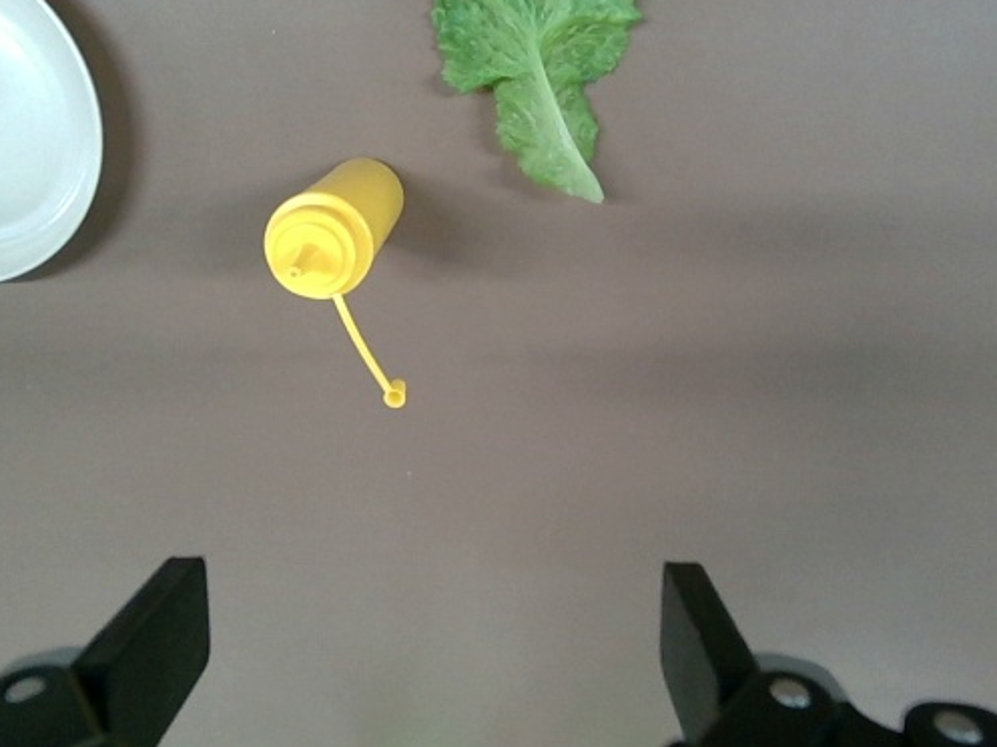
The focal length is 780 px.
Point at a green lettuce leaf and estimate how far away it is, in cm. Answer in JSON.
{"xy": [534, 11], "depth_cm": 42.0}
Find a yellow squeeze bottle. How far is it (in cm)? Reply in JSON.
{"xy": [323, 237], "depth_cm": 32.6}
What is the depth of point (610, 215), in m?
0.474
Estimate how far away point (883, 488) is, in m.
0.530
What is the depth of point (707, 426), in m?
0.516
